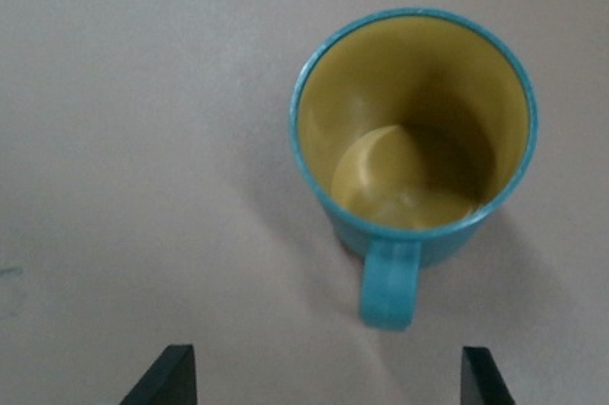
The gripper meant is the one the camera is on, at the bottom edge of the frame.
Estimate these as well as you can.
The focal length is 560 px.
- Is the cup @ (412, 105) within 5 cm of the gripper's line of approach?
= No.
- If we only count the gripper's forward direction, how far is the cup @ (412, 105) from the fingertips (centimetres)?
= 11
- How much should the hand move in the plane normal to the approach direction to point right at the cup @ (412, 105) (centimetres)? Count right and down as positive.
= (3, -9)
